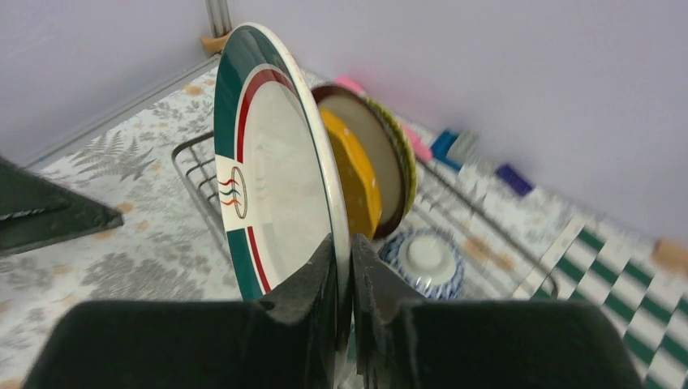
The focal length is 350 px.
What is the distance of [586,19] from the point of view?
0.41m

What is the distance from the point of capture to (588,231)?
0.55 metres

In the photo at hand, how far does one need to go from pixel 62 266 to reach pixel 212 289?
194mm

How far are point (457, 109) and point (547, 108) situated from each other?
0.445 feet

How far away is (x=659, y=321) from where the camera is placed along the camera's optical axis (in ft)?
1.54

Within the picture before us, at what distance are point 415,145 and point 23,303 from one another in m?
0.57

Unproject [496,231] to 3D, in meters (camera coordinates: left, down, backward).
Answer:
(-0.228, 0.050, -0.534)

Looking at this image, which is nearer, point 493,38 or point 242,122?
point 242,122

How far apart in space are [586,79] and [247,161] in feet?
1.49

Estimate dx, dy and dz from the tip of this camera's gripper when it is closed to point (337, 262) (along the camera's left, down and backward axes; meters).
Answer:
(0.002, 0.002, 0.039)

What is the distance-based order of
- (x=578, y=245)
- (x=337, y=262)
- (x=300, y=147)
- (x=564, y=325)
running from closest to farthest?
(x=564, y=325) < (x=337, y=262) < (x=300, y=147) < (x=578, y=245)

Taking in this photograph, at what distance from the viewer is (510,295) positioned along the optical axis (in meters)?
0.47

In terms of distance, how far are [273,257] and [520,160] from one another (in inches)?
19.54

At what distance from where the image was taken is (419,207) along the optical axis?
54.6 cm

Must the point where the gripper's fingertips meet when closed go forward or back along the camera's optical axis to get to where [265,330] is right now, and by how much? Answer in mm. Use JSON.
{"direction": "back", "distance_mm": 117}

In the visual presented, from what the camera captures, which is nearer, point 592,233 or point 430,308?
point 430,308

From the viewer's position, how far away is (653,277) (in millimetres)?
510

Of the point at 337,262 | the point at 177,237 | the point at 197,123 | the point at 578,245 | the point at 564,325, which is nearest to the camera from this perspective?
the point at 564,325

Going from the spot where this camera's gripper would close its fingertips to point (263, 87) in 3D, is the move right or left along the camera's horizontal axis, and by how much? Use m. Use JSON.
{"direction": "left", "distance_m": 0.047}

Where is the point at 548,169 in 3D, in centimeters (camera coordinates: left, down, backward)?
(-33.0, -4.7, -57.1)

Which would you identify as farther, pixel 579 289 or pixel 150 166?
pixel 150 166

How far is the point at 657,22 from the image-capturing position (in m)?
0.38

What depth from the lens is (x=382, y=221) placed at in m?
0.41

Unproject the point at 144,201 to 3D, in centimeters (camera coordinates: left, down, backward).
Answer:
(29.6, 0.4, -50.7)

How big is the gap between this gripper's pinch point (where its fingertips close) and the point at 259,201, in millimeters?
126

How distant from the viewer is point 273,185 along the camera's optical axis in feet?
0.78

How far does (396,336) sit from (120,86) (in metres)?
0.79
